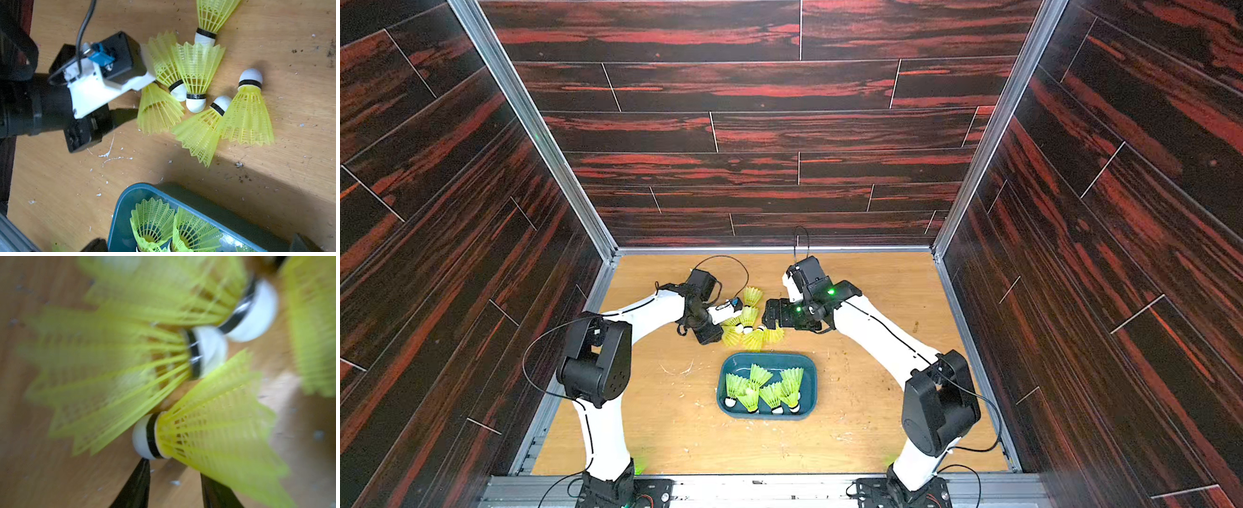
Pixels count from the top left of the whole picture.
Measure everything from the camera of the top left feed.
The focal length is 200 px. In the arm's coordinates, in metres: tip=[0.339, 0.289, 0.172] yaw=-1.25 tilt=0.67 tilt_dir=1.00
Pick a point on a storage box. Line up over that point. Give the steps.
Storage box: at (127, 204)
Spot straight below the gripper: (254, 185)
Gap right in the image ≈ -0.152 m
Gap up in the image ≈ -0.030 m
Image right, in the arm's axes = (cos(yaw), sin(yaw)) = (cos(-1.25), sin(-1.25)) = (0.315, -0.949)
Image up, in the arm's axes = (-sin(yaw), cos(yaw)) = (0.949, 0.315)
Move = gap right × image right + gap up × image up = -0.152 × (0.315, -0.949) + (-0.030) × (0.949, 0.315) = (-0.076, 0.135) m
Target = tip + move = (0.339, 0.289) + (-0.076, 0.135) = (0.263, 0.424) m
Length of the move = √((-0.076)² + 0.135²) = 0.155 m
Lined up before the move (within 0.02 m)? 0.155 ≥ 0.02, so no
